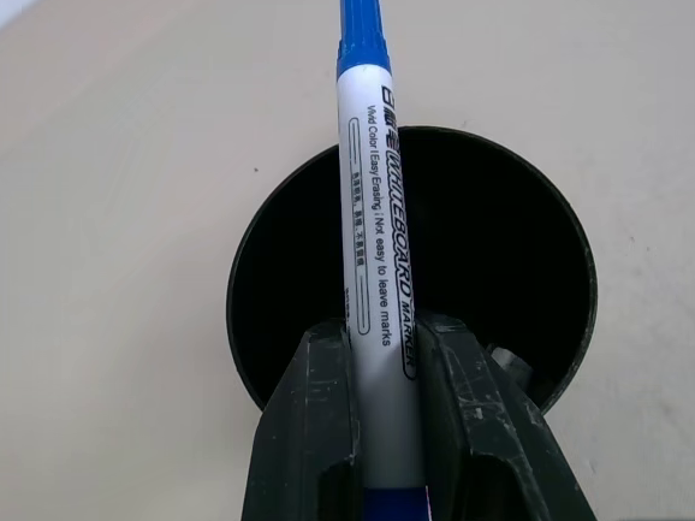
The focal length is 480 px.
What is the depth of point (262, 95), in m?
0.305
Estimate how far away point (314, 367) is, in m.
0.076
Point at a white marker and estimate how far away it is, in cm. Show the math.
Position in the image: (375, 228)
Edges: (342, 263), (408, 259)
Size in pixels = √((408 − 342)² + (263 − 259)²) = 66 px
True size ≈ 1.3 cm
Depth = focal length × true size / size in pixels = 480 × 1.3 / 66 = 9.5 cm
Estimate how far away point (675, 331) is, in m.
0.187
